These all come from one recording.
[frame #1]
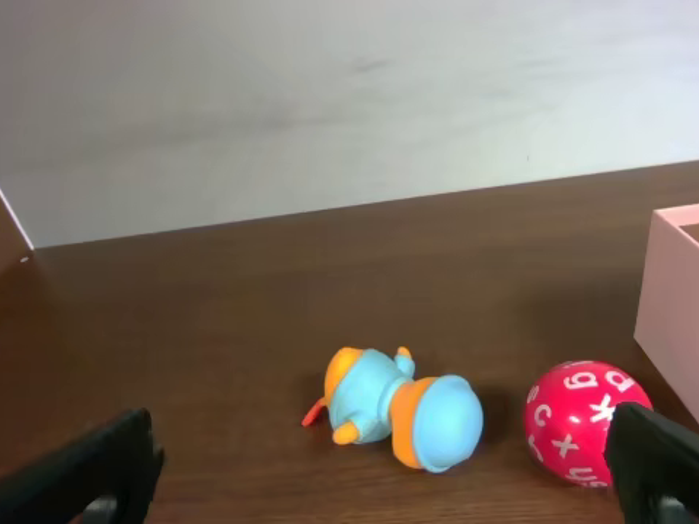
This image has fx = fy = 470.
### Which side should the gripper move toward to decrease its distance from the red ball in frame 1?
Right

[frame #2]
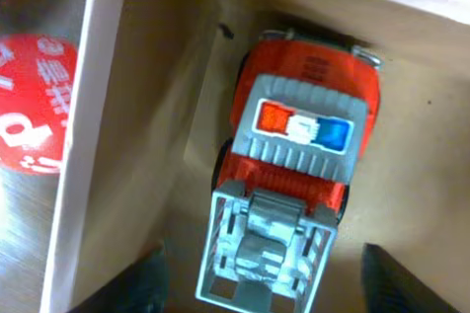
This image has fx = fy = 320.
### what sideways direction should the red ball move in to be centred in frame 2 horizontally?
Right

